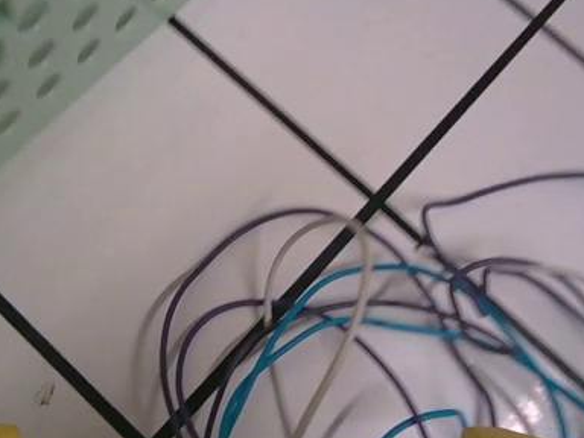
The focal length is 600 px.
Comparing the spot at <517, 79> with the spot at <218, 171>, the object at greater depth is the spot at <517, 79>.
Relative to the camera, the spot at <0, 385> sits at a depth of 14.8 cm.
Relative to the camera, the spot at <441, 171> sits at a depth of 20.0 cm.
